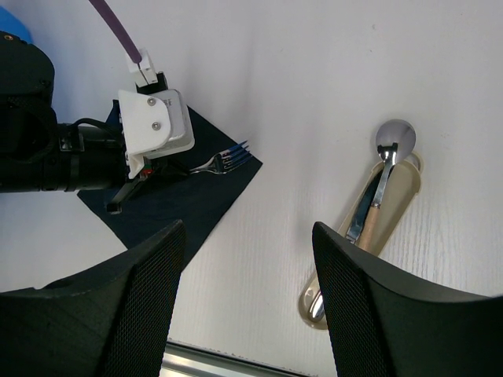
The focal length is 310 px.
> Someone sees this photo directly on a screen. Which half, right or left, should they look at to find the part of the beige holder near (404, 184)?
right
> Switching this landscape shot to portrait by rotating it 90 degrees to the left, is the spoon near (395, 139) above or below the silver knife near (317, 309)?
above
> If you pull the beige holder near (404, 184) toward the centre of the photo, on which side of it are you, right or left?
left
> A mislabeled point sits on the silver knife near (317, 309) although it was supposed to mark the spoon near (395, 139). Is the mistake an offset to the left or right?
left
